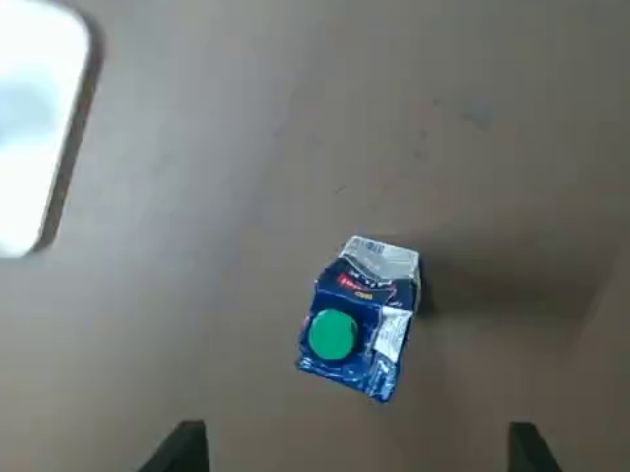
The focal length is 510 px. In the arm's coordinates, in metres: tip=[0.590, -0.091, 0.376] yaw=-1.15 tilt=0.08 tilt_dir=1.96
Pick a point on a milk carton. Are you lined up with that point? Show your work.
Milk carton: pixel (361, 321)
Spot straight below the gripper: (402, 293)
Gap right in the image: about -0.027 m
Gap up in the image: about -0.015 m
Image right, in the arm's axes = (cos(yaw), sin(yaw)) = (cos(-1.15), sin(-1.15)) = (0.408, -0.913)
Image up, in the arm's axes = (-sin(yaw), cos(yaw)) = (0.913, 0.408)
Move = gap right * image right + gap up * image up = -0.027 * (0.408, -0.913) + (-0.015) * (0.913, 0.408) = (-0.025, 0.019) m
New position = tip + move = (0.590, -0.091) + (-0.025, 0.019) = (0.565, -0.072) m
Distance to move = sqrt((-0.025)^2 + 0.019^2) = 0.031 m
Lined up (within 0.02 m)? 0.031 >= 0.02, so no
